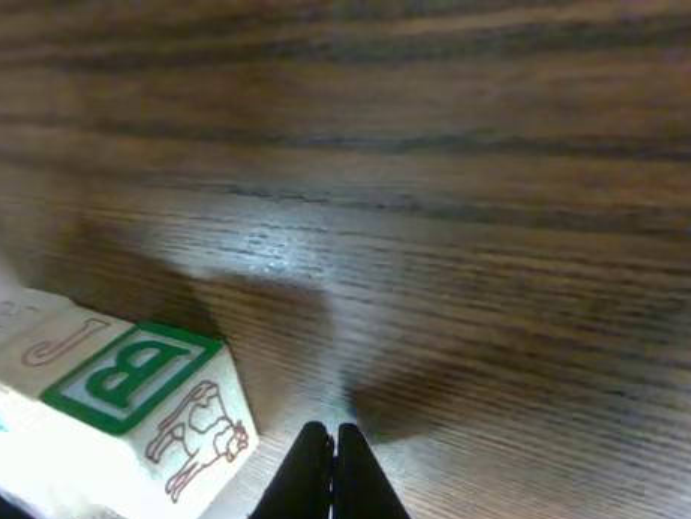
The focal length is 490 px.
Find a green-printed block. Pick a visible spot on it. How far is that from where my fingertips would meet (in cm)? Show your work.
Where the fingertips would meet: at (327, 447), depth: about 9.5 cm
Green-printed block: at (120, 383), depth: about 9.9 cm
Forward = object depth - fingertip depth = 9.9 - 9.5 = 0.4 cm
Right of the fingertips: about -4.2 cm
Down from the fingertips: about -1.1 cm
Straight-line distance = sqrt(forward^2 + right^2 + down^2) = sqrt(0.4^2 + (-4.2)^2 + (-1.1)^2) = 4.4 cm
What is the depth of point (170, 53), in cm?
7.6
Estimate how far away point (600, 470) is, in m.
0.07
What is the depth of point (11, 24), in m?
0.09
